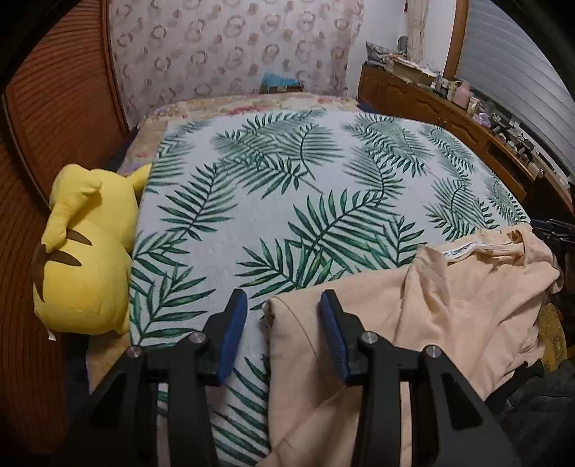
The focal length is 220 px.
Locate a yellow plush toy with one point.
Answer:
(83, 252)

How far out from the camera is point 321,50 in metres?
1.497

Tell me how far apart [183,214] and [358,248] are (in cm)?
15.9

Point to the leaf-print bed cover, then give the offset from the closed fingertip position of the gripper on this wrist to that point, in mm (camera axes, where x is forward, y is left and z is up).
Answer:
[252,216], offset (61, 29, 54)

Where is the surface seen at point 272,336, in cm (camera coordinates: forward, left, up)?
(11.7, 0.7, -5.6)

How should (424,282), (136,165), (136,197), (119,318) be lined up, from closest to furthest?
(424,282), (119,318), (136,197), (136,165)

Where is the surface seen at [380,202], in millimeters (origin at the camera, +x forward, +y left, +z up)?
(216, -100, 38)

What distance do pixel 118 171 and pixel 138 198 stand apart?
0.845 feet

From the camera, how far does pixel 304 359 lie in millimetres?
107

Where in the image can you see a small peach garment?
[467,305]

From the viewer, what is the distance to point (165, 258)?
159mm

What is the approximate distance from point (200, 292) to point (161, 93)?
213.9 cm

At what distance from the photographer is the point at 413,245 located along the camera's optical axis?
0.184 m

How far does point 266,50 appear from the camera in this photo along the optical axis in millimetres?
1430

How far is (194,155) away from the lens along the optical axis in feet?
0.813

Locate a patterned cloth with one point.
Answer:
[234, 47]

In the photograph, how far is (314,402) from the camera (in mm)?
97

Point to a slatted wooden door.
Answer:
[54, 126]

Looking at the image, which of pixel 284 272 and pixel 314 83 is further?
pixel 314 83

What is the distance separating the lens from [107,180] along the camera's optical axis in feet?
1.207

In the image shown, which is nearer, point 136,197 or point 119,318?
point 119,318

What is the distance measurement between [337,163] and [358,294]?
0.174m
